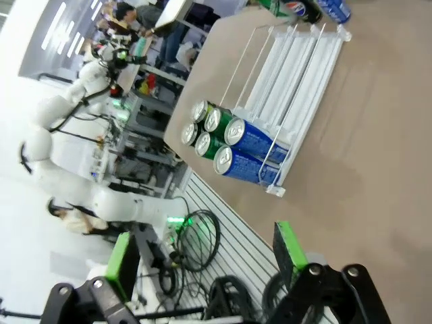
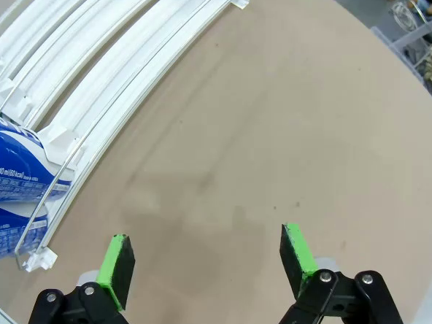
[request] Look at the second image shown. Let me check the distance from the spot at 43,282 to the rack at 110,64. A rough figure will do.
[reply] The segment joining the spot at 43,282 and the rack at 110,64 has a length of 233 millimeters.
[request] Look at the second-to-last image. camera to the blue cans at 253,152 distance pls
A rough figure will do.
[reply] The estimated depth of the blue cans at 253,152 from the camera is 433 millimeters.
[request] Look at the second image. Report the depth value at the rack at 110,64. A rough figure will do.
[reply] The distance between the camera and the rack at 110,64 comes out to 243 millimeters.
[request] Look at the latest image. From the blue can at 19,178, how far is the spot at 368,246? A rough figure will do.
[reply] The blue can at 19,178 and the spot at 368,246 sit about 354 millimeters from each other.
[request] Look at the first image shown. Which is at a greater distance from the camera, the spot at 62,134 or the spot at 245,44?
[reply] As for the spot at 62,134 and the spot at 245,44, the farther away is the spot at 62,134.
